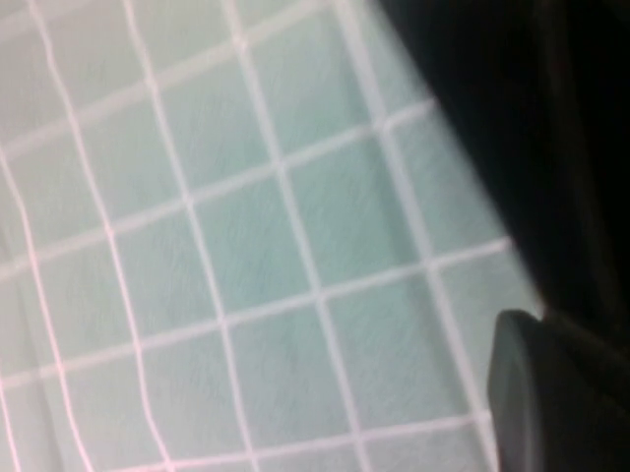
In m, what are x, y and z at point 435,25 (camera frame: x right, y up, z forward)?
(0.035, 0.064, 0.173)

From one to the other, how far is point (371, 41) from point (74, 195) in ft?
0.429

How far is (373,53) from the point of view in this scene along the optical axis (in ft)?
0.632

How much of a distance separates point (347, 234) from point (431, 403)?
59 millimetres

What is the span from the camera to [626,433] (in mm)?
61

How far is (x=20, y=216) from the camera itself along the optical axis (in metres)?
0.250

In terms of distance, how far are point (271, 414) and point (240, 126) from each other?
101mm

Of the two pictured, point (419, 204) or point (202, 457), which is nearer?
point (419, 204)

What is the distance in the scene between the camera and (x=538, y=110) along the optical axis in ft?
0.513

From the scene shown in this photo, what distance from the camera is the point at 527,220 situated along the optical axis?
0.162 meters

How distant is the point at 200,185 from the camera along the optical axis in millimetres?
217

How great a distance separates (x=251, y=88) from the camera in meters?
0.209

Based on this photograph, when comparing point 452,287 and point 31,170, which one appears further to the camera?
point 31,170

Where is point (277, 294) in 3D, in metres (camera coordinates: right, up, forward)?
(-0.012, -0.016, 0.205)

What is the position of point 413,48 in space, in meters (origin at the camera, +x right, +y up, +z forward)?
(0.030, 0.061, 0.181)

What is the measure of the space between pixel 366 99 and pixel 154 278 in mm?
102

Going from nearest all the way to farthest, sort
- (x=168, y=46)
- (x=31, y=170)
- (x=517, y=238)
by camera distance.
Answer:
(x=517, y=238), (x=168, y=46), (x=31, y=170)

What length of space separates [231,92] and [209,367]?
0.323 feet

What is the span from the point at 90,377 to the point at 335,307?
10.7 centimetres

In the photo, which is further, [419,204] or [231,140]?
[231,140]

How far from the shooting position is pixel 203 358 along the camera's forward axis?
216mm

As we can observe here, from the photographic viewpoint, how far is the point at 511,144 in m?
0.162

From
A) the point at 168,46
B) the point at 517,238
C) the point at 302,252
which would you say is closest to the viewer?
the point at 517,238
